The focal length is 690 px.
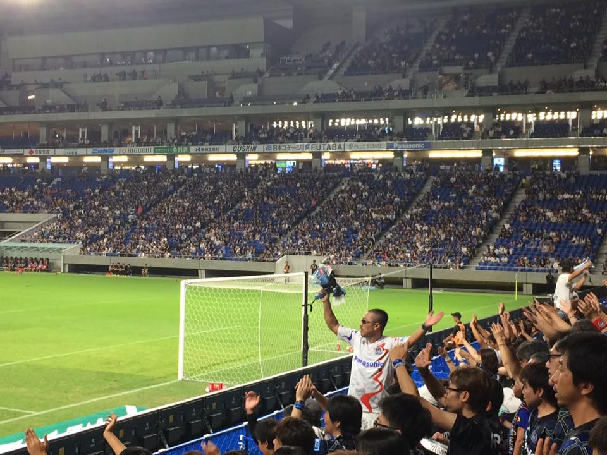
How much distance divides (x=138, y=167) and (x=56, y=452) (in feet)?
206

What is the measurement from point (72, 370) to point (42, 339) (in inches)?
194

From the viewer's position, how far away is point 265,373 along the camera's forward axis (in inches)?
637

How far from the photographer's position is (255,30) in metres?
65.7

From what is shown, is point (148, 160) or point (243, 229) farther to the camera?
point (148, 160)

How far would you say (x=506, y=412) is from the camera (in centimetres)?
649

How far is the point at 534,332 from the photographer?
1122 cm

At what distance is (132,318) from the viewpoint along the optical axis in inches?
1003

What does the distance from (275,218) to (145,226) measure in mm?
10754

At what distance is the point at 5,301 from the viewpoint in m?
29.5

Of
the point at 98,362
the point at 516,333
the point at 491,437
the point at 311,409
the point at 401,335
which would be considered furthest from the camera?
the point at 401,335

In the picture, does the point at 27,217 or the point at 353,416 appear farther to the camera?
the point at 27,217

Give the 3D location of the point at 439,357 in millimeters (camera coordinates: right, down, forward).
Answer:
(2662, 2551, 13570)

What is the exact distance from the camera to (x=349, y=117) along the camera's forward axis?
58.6 m

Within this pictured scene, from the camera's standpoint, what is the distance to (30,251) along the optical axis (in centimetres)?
5212

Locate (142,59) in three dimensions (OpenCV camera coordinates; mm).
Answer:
(-16289, -17057, 70312)

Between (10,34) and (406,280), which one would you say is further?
(10,34)

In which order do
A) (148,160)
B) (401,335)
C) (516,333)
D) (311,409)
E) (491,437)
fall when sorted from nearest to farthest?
(491,437), (311,409), (516,333), (401,335), (148,160)

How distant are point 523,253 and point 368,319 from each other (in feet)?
117

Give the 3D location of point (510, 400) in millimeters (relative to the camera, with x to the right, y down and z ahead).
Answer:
(2017, 1691, 6766)

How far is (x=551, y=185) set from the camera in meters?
46.8

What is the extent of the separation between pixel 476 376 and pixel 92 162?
70191 millimetres

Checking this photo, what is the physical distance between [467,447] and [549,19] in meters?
61.1
